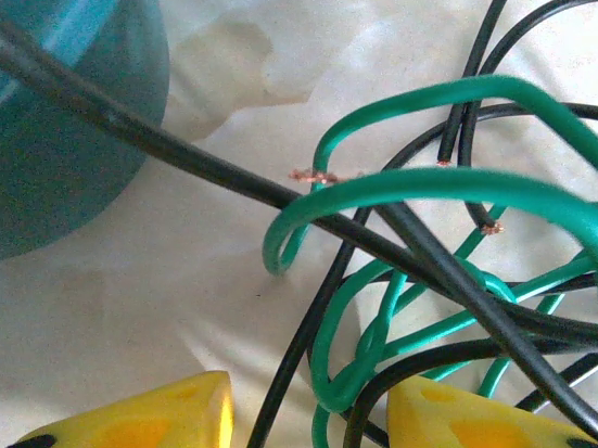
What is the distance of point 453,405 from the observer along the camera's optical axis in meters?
0.07

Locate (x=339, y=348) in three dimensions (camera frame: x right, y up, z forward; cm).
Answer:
(0.9, -2.9, 9.7)

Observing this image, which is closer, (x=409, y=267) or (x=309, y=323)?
(x=409, y=267)

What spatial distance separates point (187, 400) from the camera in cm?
7.6

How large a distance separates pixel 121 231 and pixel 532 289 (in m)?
0.10

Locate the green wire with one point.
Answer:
[454,187]

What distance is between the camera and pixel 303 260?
3.94 inches

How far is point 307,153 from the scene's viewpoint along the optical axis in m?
0.10

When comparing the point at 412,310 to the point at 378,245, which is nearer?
the point at 378,245

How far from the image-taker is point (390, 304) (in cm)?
9.4

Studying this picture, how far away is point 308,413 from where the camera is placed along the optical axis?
9.4 cm

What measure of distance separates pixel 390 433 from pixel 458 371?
0.076 ft

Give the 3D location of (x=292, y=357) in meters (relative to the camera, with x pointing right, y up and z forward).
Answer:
(-0.001, -0.029, 0.092)

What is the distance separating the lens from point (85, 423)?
68mm

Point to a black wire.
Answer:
[182,154]

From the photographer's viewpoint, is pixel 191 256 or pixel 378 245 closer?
pixel 378 245

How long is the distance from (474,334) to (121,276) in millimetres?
84

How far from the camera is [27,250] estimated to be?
85 mm

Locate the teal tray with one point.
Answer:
(52, 116)

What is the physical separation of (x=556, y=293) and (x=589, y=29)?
0.07 metres
